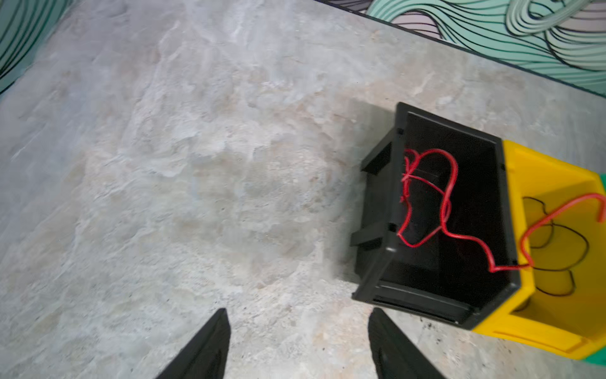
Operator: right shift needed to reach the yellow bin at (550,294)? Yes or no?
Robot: yes
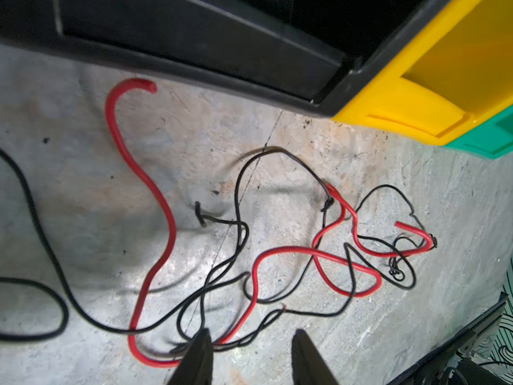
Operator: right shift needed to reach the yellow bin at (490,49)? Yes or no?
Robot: yes
